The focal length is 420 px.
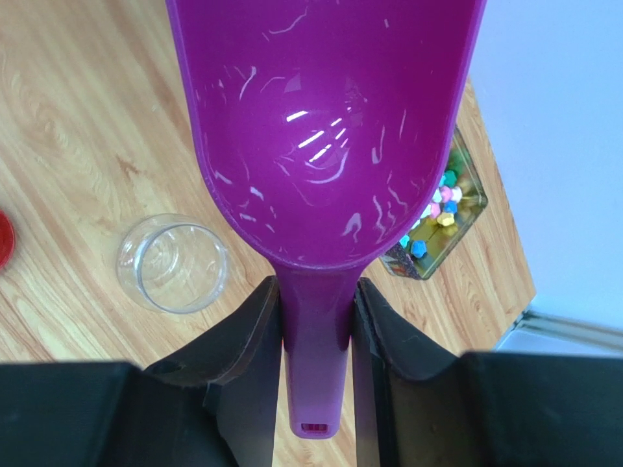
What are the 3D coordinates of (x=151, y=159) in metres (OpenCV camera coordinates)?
(-0.147, -0.068, 0.385)

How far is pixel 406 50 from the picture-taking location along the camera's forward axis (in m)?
0.085

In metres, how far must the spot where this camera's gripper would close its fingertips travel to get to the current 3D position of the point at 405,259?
0.365

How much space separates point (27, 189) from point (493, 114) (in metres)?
0.605

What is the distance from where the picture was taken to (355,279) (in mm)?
113

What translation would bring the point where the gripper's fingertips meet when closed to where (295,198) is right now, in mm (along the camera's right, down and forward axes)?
(-4, -25, -48)

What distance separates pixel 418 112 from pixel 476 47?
59.8 cm

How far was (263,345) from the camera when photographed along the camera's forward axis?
0.089 metres

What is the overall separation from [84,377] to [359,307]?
82 millimetres

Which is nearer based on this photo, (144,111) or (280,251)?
(280,251)

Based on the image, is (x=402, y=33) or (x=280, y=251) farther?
(x=280, y=251)

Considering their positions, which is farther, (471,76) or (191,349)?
(471,76)

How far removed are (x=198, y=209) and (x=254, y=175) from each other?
32.9cm

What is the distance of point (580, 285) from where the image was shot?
0.681m

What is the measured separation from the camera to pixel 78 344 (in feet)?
1.179

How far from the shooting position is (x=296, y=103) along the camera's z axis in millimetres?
91

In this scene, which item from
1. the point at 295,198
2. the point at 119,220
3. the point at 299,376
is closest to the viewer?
the point at 295,198

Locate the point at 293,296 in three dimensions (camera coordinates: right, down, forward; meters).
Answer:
(-0.005, 0.018, 0.117)

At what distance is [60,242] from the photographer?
34.9cm

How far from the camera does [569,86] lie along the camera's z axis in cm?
53.4

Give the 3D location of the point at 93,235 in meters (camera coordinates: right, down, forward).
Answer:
(-0.189, 0.001, 0.362)

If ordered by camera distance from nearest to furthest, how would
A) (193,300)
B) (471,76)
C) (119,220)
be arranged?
(193,300) < (119,220) < (471,76)

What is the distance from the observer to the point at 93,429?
31 mm

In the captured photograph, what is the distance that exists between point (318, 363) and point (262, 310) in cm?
4.0

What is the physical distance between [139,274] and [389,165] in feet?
0.718

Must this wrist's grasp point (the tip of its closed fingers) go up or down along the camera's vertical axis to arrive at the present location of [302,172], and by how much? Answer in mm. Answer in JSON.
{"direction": "up", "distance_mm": 31}

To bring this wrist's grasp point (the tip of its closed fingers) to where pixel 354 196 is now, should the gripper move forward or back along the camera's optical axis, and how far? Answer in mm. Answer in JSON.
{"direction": "back", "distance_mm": 48}
